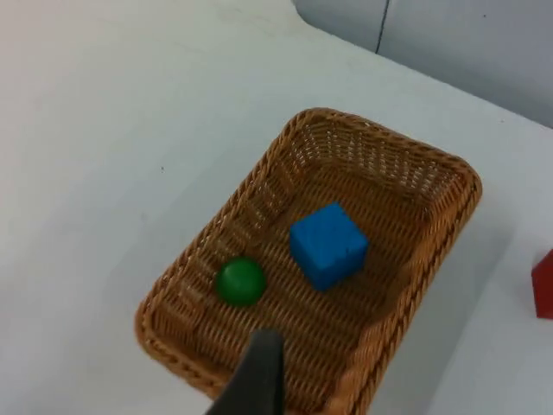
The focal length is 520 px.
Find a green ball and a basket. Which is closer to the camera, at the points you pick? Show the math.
Green ball: pixel (239, 282), depth ≈ 45.2 cm
Basket: pixel (390, 143), depth ≈ 50.9 cm
Compare the depths: 45.2 < 50.9
Closer: green ball
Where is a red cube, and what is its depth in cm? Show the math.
Location: (544, 284)
Edge pixels: (541, 259), (541, 317)
Apparent size = 317 - 259 = 58 px
Actual size ≈ 5.2 cm
Distance from the camera = focal length × actual size / apparent size = 520 × 5.2 / 58 = 46.6 cm
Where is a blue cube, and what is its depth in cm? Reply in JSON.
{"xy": [327, 245], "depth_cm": 44.5}
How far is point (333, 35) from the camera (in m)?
0.670
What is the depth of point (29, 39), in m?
0.663
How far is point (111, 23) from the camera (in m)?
0.678
